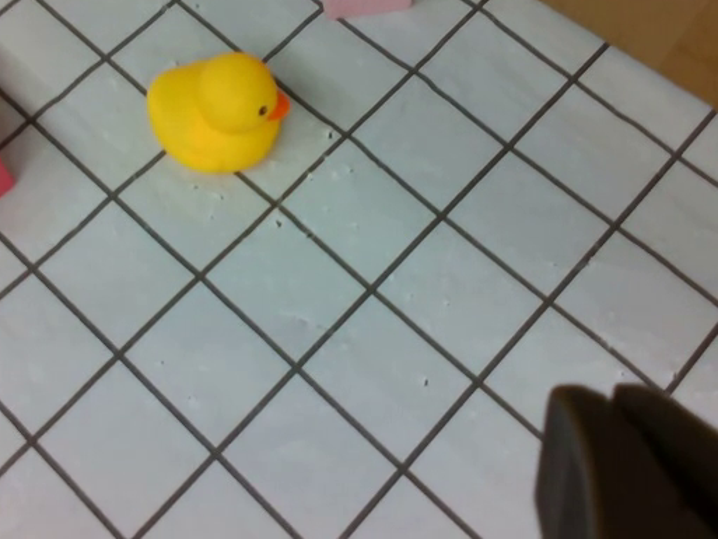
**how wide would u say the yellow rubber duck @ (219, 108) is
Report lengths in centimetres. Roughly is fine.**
5 centimetres

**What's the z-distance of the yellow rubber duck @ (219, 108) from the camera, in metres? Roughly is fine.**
0.29 metres

